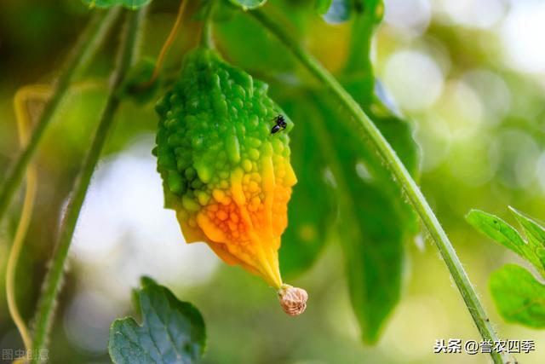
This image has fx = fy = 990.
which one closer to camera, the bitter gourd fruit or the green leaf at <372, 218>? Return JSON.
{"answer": "bitter gourd fruit"}
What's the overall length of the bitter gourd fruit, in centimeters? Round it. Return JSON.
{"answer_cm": 6}
